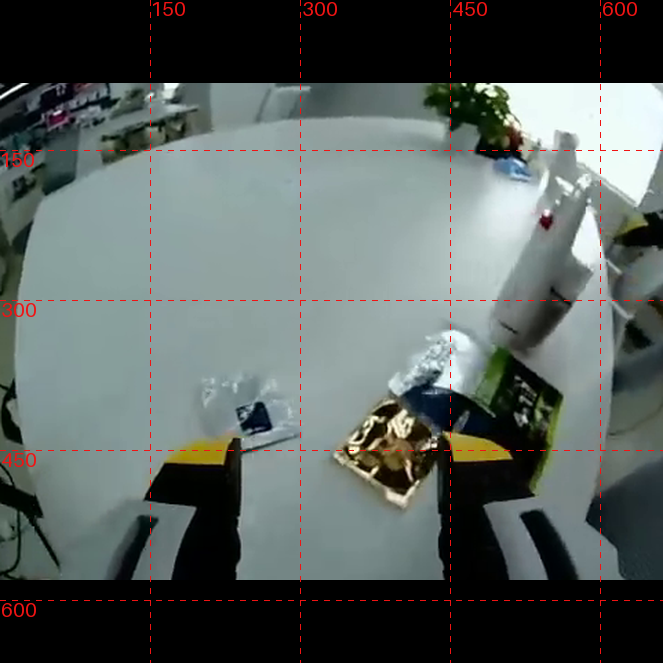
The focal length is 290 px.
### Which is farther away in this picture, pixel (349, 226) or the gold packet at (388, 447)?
pixel (349, 226)

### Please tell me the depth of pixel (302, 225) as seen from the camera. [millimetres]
361mm

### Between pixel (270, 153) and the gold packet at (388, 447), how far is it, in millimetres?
638mm

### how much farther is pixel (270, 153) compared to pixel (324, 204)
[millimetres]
160mm

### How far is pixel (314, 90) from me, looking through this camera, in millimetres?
2207mm

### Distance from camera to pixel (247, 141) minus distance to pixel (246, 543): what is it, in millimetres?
510mm

